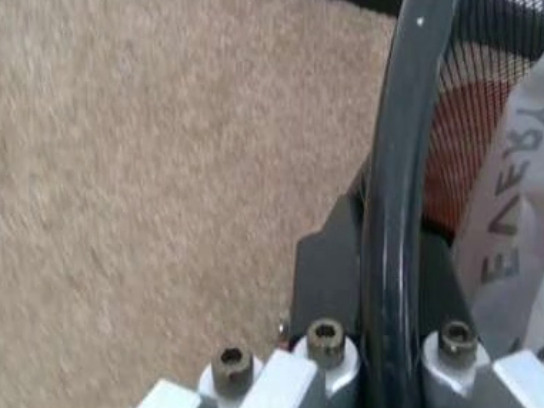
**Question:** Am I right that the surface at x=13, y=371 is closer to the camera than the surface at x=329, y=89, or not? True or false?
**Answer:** true

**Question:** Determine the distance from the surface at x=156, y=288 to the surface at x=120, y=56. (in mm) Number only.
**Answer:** 159

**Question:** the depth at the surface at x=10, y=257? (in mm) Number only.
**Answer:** 369

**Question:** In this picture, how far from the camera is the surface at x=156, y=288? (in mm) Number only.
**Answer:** 377

